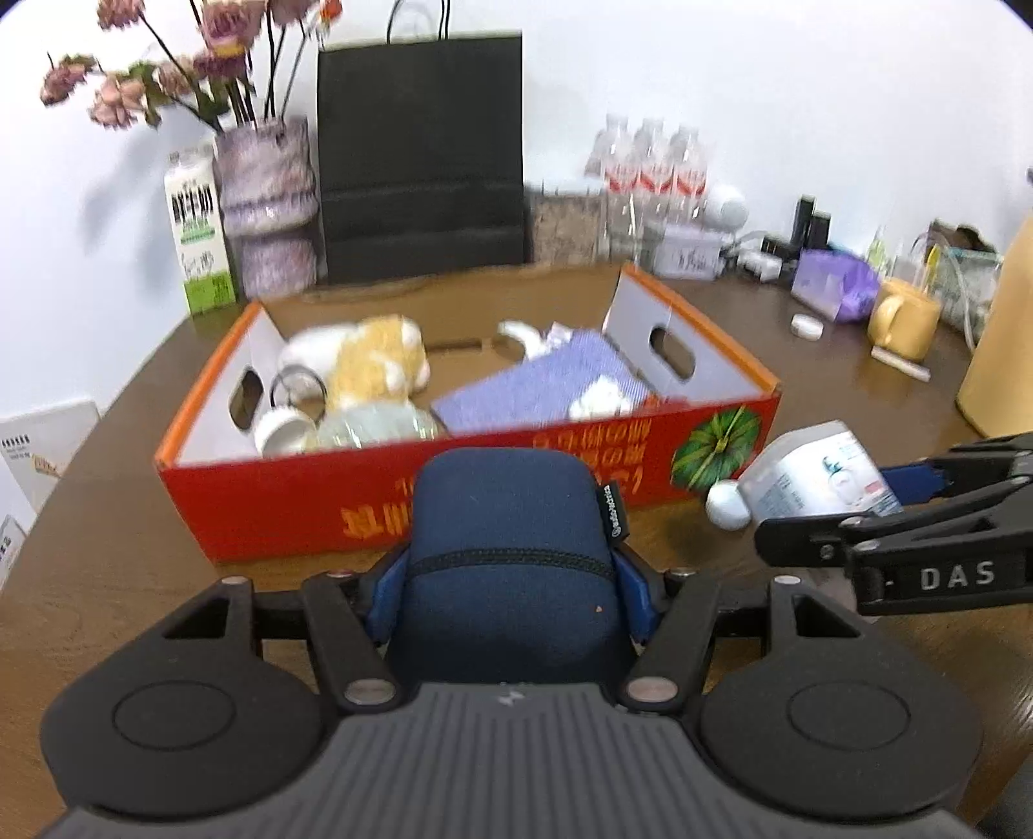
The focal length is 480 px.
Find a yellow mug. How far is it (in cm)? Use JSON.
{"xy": [904, 316], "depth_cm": 43.6}
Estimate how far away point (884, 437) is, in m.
0.324
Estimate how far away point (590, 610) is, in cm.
11.3
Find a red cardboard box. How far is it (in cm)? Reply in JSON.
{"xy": [291, 504], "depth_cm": 20.8}
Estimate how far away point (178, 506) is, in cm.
19.5
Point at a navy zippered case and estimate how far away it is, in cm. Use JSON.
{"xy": [509, 537], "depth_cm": 12.5}
